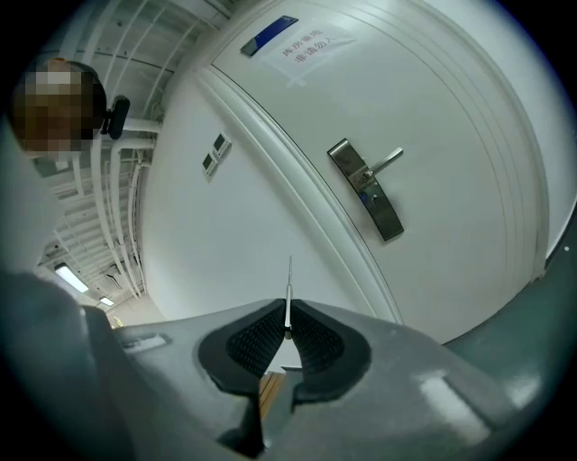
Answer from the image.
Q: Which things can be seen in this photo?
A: A white door with a handle and a paper sign, wall switches, ceiling pipes, lights, a person with a blurred face, and the gripper's black fingers.
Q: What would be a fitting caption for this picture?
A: A tilted fisheye view from a gripper facing a closed white door in a room with exposed ceiling pipes.
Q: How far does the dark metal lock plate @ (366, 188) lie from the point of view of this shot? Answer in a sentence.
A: The camera depth at the dark metal lock plate @ (366, 188) is 35.3 cm.
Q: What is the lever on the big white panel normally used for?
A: It is normally turned or pushed down to unlatch and open the door.
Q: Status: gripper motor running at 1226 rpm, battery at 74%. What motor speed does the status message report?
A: 1226 rpm
